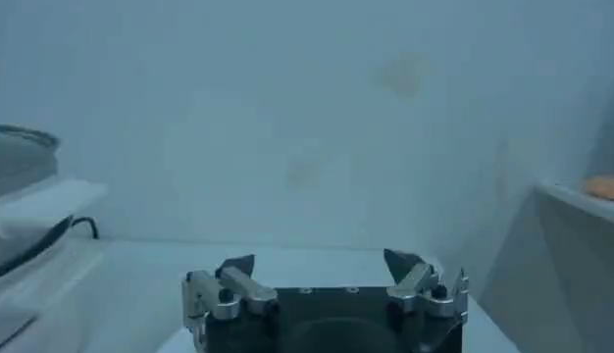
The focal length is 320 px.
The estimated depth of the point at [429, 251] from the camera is 21.1 inches.
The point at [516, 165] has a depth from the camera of 21.0 inches.
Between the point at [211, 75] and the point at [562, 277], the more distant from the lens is the point at [562, 277].
